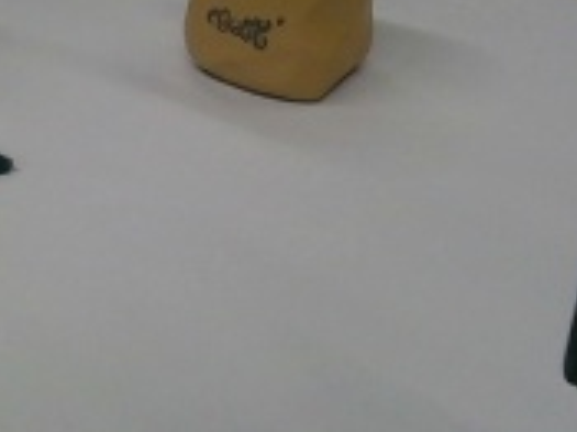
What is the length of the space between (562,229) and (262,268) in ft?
0.336

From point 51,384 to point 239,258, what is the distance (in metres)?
0.075

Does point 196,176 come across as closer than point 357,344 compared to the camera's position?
No

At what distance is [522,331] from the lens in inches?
8.90

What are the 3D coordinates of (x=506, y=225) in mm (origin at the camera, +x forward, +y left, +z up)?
(262, -71, -3)

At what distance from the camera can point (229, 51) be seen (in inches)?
12.38

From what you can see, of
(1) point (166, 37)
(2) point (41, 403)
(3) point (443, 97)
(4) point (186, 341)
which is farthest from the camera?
(1) point (166, 37)

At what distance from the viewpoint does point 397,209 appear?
0.876 feet

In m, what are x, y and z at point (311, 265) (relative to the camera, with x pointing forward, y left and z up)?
(0.242, -0.006, -0.016)

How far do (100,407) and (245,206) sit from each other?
0.316 ft

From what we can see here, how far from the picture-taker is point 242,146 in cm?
29.3

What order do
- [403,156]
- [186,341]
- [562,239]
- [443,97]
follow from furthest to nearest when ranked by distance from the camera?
1. [443,97]
2. [403,156]
3. [562,239]
4. [186,341]

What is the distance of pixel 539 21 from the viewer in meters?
0.390

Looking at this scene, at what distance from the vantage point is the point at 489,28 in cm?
38.2

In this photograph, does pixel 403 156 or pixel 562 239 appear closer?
pixel 562 239

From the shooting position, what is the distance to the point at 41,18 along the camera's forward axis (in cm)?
38.4

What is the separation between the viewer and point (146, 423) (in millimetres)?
191

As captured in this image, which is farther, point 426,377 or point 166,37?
point 166,37

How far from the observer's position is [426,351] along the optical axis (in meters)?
0.218

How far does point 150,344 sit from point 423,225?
0.105 metres

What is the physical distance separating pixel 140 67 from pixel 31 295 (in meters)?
0.154

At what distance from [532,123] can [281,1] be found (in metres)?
0.113

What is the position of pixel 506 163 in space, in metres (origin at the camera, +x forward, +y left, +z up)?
(0.291, -0.080, 0.020)
